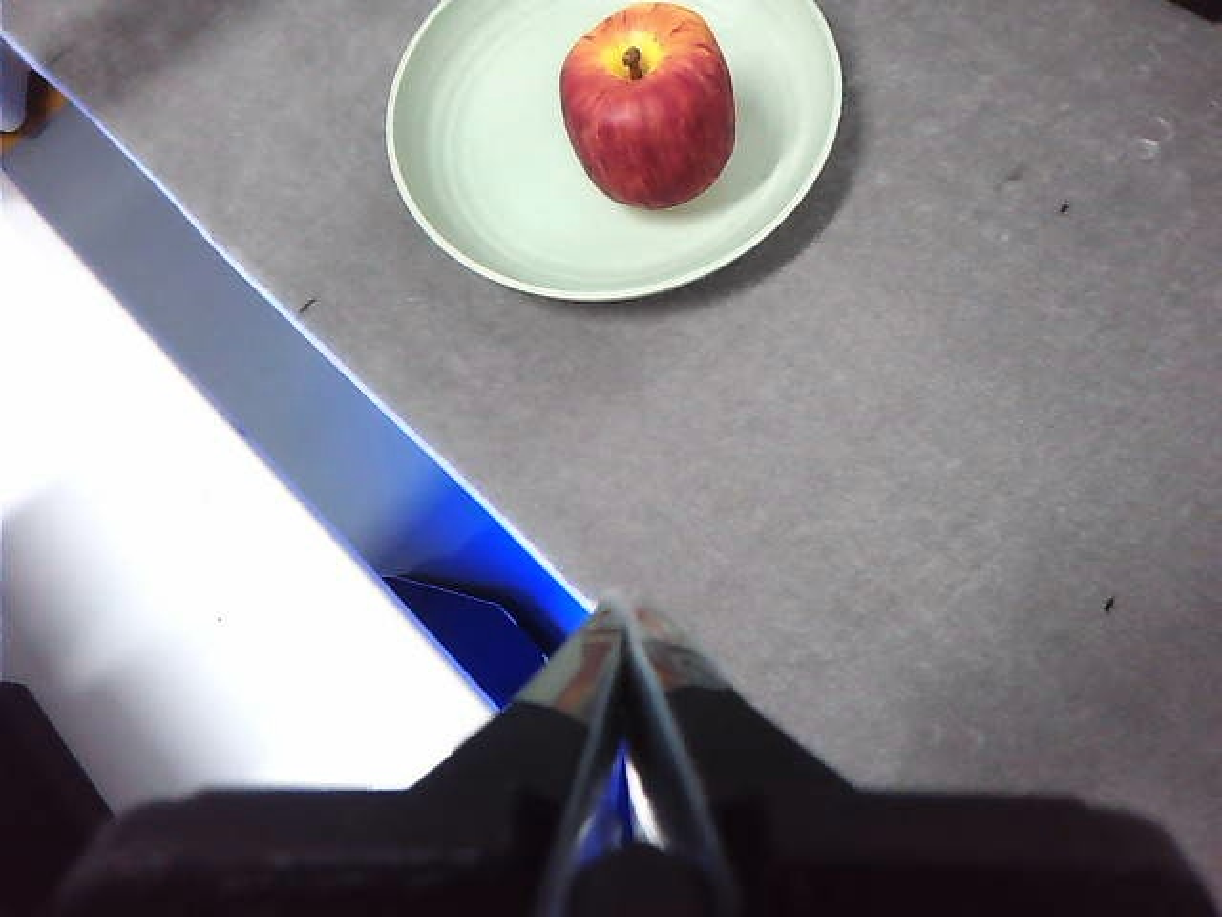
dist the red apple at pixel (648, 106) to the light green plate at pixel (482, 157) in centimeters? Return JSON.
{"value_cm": 10.9}
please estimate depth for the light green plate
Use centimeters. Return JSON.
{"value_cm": 40.2}
